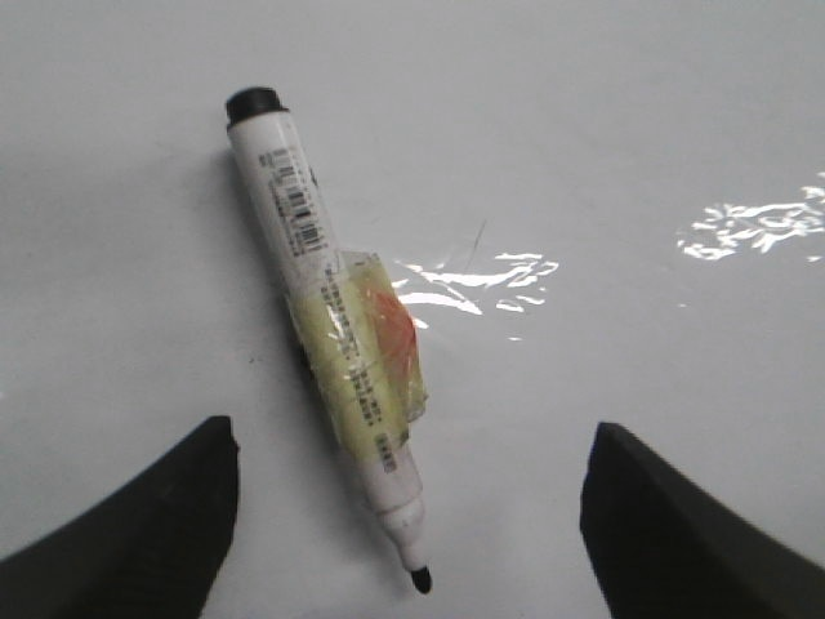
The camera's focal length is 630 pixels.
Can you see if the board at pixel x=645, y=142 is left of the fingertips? No.
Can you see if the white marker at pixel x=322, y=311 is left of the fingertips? Yes.
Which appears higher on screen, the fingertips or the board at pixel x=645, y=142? The board at pixel x=645, y=142.
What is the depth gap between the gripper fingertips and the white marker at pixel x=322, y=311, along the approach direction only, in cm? 4.5
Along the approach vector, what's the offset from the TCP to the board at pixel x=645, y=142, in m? 0.099
